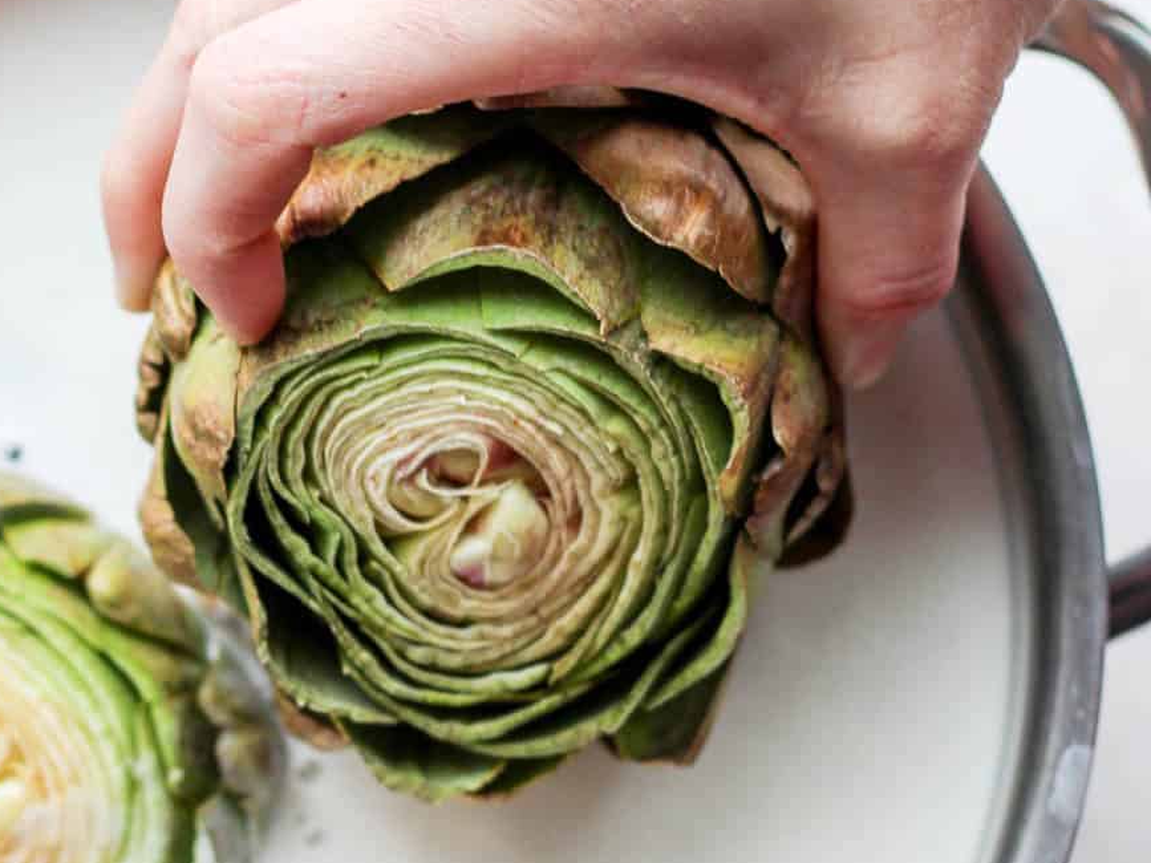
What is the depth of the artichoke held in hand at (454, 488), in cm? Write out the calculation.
Edge pixels: (137, 426), (846, 426)
Actual size ≈ 9.9 cm
Size in the image = 846 - 137 = 709 px
Focal length ≈ 3310 px
Depth = focal length · actual size / size in the image = 3310 · 9.9 / 709 = 46.2 cm
